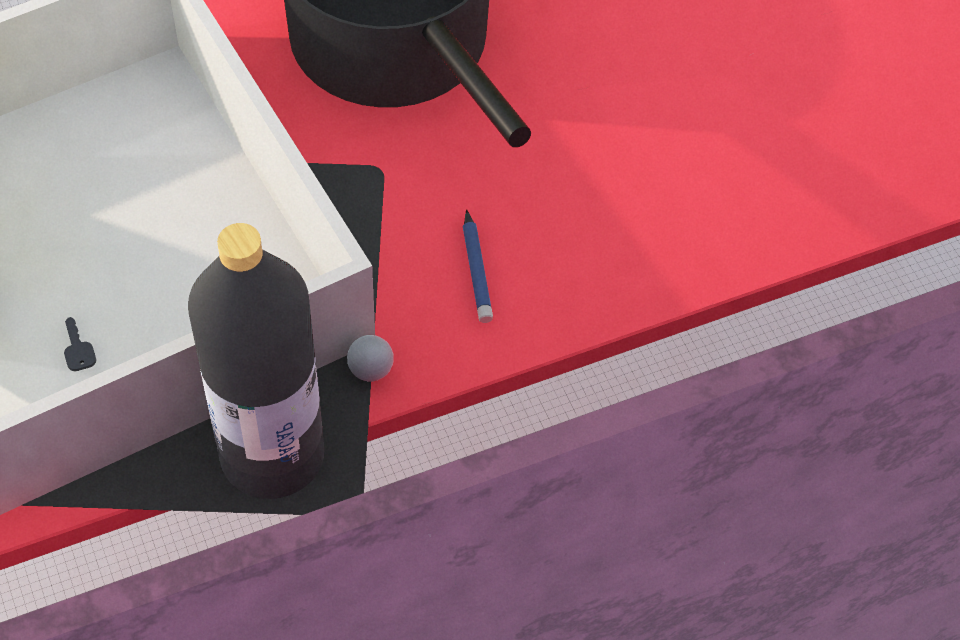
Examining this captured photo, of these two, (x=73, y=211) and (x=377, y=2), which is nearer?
(x=73, y=211)

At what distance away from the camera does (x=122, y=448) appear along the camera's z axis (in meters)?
1.455

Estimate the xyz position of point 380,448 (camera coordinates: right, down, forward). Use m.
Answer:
(-0.140, 0.181, 2.474)

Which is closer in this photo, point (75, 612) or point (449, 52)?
point (75, 612)

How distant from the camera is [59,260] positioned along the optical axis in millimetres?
1568

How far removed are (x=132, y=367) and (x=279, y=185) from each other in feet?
0.857

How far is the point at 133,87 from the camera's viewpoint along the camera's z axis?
167.5 centimetres

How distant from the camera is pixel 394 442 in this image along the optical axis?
2480 mm

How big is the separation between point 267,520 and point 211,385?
111.8cm

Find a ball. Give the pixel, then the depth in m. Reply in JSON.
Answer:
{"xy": [370, 358], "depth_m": 1.483}

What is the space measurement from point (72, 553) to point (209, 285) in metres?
1.237

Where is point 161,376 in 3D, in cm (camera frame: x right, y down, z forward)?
(-25.4, 4.5, 140.0)

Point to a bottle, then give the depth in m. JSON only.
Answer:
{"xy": [258, 366], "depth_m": 1.271}

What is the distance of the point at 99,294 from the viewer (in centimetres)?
155.0

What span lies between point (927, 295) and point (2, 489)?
739 millimetres

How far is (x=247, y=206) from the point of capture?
1.605 metres

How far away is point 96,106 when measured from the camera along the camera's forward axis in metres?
1.662

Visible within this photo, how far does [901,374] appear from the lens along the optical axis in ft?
3.945

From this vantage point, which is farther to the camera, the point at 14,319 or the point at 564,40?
the point at 564,40
